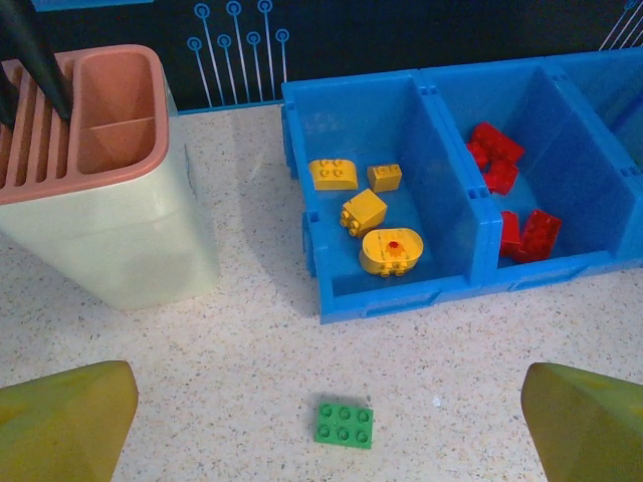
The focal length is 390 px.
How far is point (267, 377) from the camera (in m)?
0.37
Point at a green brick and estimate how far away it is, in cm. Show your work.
Location: (345, 426)
Edge pixels: (317, 422), (372, 429)
Size in the image = sqrt((372 - 317)**2 + (429 - 422)**2) = 55 px
Physical size ~ 4.7 cm
Distance = focal length * physical size / size in the image = 390 * 4.7 / 55 = 33.3 cm
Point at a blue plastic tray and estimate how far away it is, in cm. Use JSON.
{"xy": [414, 119], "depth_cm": 42.5}
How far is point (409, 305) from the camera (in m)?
0.37
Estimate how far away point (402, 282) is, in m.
0.41
